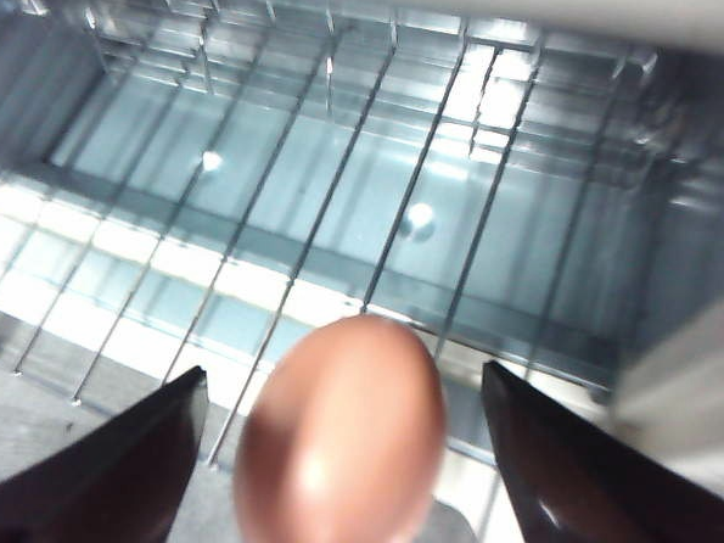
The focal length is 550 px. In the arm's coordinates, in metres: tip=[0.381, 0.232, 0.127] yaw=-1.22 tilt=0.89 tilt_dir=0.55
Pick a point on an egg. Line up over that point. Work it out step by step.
Egg: at (346, 435)
Where the gripper would land: (348, 380)
Error right in the image ~ 0.002 m
Error up in the image ~ -0.013 m
Image right, in the arm's axes = (cos(yaw), sin(yaw)) = (cos(-1.22), sin(-1.22)) = (0.344, -0.939)
Image up, in the arm's axes = (-sin(yaw), cos(yaw)) = (0.939, 0.344)
Move = error right * image right + error up * image up = 0.002 * (0.344, -0.939) + (-0.013) * (0.939, 0.344) = (-0.012, -0.006) m
Target = tip + move = (0.381, 0.232) + (-0.012, -0.006) = (0.369, 0.226) m
Distance to move = sqrt((-0.012)**2 + (-0.006)**2) = 0.013 m
Lined up already (within 0.02 m)? 0.013 < 0.02, so yes
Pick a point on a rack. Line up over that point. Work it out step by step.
Rack: at (312, 202)
Where the gripper would land: (348, 380)
Error right in the image ~ -0.032 m
Error up in the image ~ 0.098 m
Image right, in the arm's axes = (cos(yaw), sin(yaw)) = (cos(-1.22), sin(-1.22)) = (0.344, -0.939)
Image up, in the arm's axes = (-sin(yaw), cos(yaw)) = (0.939, 0.344)
Move = error right * image right + error up * image up = -0.032 * (0.344, -0.939) + 0.098 * (0.939, 0.344) = (0.081, 0.064) m
Target = tip + move = (0.381, 0.232) + (0.081, 0.064) = (0.462, 0.296) m
Distance to move = sqrt(0.081**2 + 0.064**2) = 0.103 m
Lined up already (within 0.02 m)? 0.103 >= 0.02, so no
